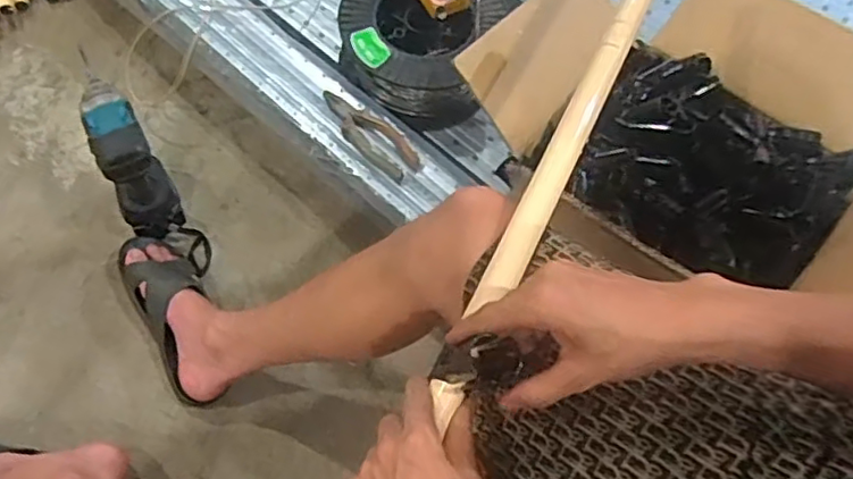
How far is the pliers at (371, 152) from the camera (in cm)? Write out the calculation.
Edge pixels: (323, 92), (420, 170)
Actual size across the view ≈ 16.6 cm
Size in the image = sqrt((420 - 323)^2 + (170 - 92)^2) = 124 px
Focal length ≈ 700 px
Distance from the camera = focal length * actual size / size in the image = 700 * 16.6 / 124 = 93.7 cm
